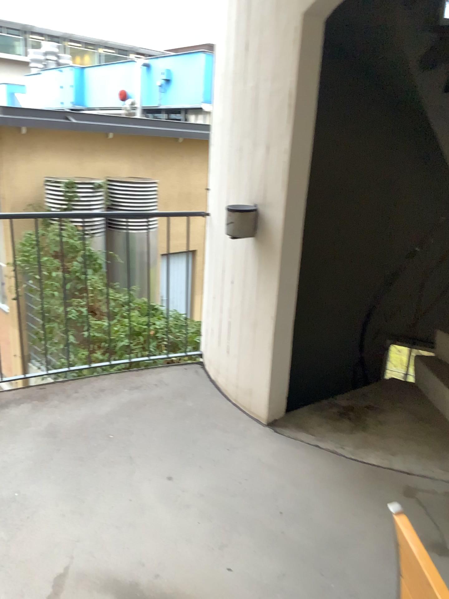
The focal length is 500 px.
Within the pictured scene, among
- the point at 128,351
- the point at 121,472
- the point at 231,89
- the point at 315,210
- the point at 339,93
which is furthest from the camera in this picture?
the point at 315,210

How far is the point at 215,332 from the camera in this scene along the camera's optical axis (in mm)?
3033

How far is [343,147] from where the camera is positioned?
456 centimetres

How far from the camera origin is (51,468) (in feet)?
7.32

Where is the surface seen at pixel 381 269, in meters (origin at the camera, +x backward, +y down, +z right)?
(-4.86, -0.23, 1.54)

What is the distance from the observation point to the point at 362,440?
2.63 metres

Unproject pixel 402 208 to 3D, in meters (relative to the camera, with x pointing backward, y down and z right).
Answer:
(-4.69, -0.80, 1.68)

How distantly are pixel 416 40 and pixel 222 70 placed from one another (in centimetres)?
159

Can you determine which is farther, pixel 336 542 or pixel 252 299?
pixel 252 299

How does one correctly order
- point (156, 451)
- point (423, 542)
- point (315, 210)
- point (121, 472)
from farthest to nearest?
point (315, 210) → point (156, 451) → point (121, 472) → point (423, 542)

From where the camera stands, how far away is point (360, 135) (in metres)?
4.53

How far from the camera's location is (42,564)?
68.6 inches

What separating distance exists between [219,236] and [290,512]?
152 cm

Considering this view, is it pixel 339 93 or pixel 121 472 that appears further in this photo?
pixel 339 93

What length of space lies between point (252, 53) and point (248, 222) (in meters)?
0.80

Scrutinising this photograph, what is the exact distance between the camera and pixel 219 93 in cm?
276

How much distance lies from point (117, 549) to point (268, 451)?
91 centimetres

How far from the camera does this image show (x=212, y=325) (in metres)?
3.06

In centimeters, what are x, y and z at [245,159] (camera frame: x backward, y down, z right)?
(-252, -68, 11)

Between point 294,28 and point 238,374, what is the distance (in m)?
1.75

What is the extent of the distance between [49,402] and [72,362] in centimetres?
35

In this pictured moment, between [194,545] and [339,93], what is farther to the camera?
[339,93]

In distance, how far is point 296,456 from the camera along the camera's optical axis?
2459 mm
